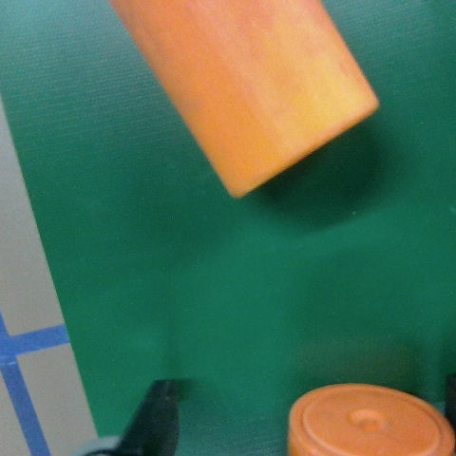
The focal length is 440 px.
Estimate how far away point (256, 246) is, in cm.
13.8
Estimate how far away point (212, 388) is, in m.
0.144
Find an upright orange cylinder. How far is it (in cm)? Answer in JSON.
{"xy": [369, 427], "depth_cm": 11.9}
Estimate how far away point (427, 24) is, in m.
0.129
